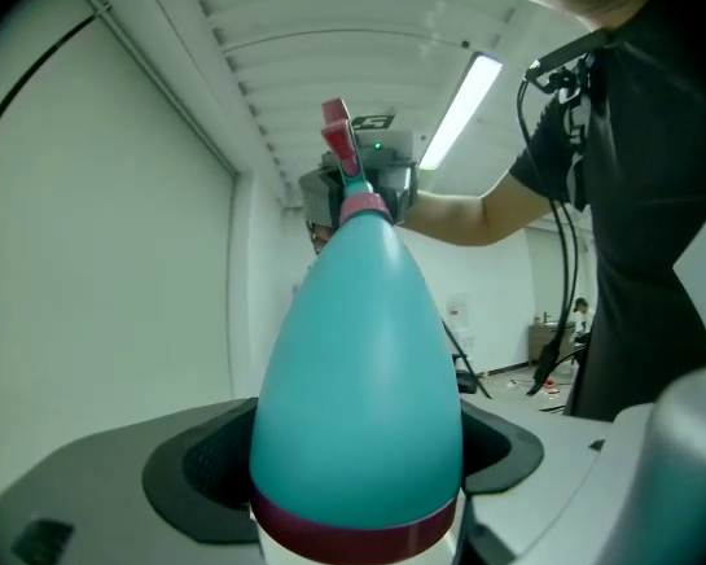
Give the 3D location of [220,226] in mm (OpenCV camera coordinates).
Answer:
(-1173, -526, 1537)

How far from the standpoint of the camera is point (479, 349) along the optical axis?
2.545 m

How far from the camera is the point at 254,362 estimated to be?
1.612 metres

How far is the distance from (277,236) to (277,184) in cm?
67.2

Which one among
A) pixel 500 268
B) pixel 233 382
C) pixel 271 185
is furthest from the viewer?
pixel 500 268

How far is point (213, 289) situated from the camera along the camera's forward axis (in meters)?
1.415

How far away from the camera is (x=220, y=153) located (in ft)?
4.552

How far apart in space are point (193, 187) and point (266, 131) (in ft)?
3.117

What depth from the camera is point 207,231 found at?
4.473ft

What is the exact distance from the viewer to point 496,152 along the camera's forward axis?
1.855 meters

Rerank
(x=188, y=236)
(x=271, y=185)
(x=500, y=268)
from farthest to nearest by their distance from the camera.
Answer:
1. (x=500, y=268)
2. (x=271, y=185)
3. (x=188, y=236)

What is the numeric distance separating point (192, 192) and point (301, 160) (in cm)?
134.4

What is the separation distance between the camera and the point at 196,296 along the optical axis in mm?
1204

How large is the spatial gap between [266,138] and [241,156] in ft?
1.278

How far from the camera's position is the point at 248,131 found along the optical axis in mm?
1399

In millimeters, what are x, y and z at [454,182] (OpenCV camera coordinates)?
(1468, -1488, 2571)

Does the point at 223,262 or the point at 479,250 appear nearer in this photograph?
the point at 223,262

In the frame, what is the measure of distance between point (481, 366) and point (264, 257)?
10.913ft

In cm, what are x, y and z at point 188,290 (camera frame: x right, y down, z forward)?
(-114.8, 3.7, 112.6)

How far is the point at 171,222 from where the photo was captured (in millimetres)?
967

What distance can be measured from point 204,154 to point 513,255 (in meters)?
4.197

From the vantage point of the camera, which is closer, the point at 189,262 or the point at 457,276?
the point at 189,262
